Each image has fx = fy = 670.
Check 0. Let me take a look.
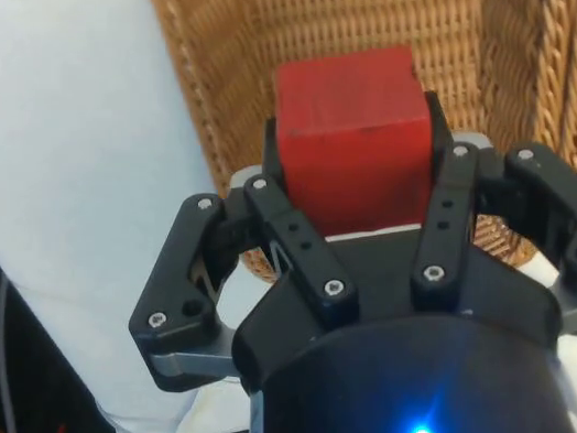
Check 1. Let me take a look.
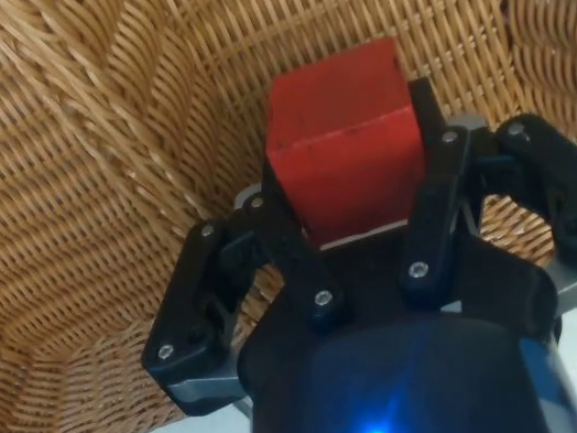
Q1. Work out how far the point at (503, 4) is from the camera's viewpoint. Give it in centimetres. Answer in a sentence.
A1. The camera is separated from the point at (503, 4) by 29.6cm.

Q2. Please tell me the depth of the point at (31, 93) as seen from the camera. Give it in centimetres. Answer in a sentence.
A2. The z-distance from the camera to the point at (31, 93) is 29.8cm.

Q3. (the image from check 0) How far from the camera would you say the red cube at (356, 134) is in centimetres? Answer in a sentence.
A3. The red cube at (356, 134) appears at a camera distance of 18.3cm.

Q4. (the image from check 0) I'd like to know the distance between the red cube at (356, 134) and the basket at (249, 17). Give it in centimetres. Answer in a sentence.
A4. The distance separating the red cube at (356, 134) and the basket at (249, 17) is roughly 23.0cm.

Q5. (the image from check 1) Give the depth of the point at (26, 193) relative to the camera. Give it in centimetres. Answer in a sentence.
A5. The distance from the camera to the point at (26, 193) is 33.5cm.

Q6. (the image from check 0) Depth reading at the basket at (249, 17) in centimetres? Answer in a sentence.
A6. From where the picture was taken, the basket at (249, 17) is about 39.0cm away.

